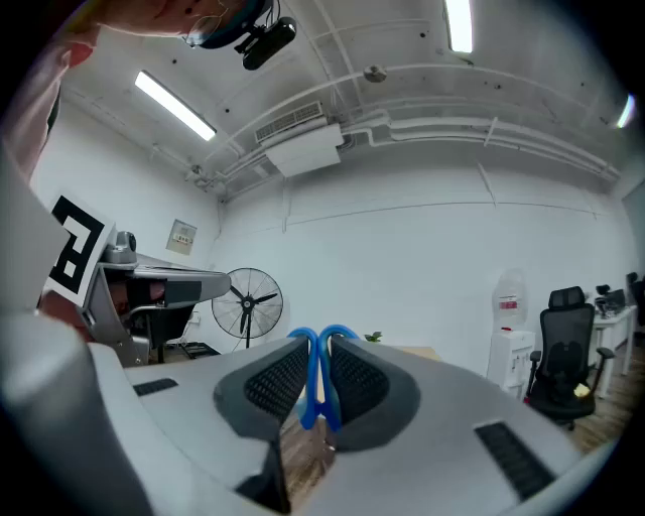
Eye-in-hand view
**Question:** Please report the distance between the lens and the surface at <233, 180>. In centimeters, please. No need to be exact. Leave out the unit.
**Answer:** 227

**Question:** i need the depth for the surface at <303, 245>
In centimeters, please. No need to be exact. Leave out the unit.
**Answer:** 175

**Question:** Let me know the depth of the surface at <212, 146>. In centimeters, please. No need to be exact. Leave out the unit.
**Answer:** 151

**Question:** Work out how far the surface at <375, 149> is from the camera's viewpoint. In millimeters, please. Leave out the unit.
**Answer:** 1779

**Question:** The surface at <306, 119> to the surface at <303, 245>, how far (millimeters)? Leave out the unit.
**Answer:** 1366

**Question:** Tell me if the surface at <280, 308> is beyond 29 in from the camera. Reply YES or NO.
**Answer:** YES

